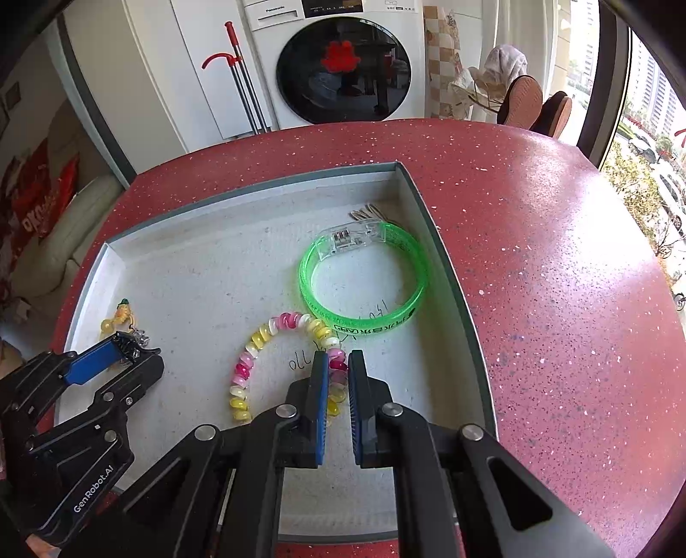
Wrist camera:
point x=240, y=393 depth (mm) ... 129
point x=432, y=382 depth (mm) ... 124
point x=405, y=347 depth (mm) ... 136
point x=160, y=153 depth (mm) ... 682
point x=535, y=254 depth (mm) ... 159
point x=412, y=272 depth (mm) ... 159
